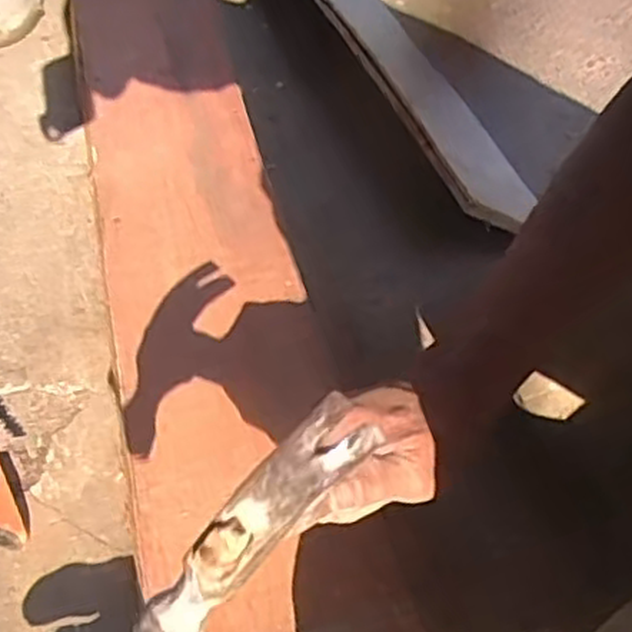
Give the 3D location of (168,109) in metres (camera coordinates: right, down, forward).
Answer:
(-0.143, -0.200, 0.762)

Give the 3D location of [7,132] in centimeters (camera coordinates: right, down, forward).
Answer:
(-31.9, -19.0, 80.4)

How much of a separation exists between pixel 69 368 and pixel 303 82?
471mm

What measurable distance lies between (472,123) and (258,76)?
24.9 cm

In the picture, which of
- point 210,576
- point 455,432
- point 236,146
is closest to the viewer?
point 210,576

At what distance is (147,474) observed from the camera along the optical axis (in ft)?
1.672

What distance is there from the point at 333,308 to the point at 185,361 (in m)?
0.160

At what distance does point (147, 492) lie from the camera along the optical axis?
0.503 metres

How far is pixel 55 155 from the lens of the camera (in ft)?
2.604

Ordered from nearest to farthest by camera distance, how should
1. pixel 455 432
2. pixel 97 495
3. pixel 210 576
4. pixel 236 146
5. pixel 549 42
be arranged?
1. pixel 210 576
2. pixel 455 432
3. pixel 97 495
4. pixel 236 146
5. pixel 549 42

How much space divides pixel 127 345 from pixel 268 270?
136 millimetres

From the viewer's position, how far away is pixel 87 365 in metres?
0.629

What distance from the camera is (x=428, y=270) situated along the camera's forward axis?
72.7cm

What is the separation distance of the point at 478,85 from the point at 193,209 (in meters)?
0.444

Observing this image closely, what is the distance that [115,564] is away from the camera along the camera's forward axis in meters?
0.533

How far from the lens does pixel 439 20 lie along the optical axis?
107.5 cm

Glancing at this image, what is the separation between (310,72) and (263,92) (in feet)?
0.213

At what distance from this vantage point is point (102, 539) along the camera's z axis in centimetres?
54.4

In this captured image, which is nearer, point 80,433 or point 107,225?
point 80,433

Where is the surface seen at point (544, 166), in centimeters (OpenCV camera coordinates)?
(24.1, -15.9, 87.6)

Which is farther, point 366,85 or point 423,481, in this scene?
point 366,85

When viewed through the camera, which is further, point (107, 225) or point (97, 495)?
point (107, 225)

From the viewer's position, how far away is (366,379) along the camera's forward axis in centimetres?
68.9
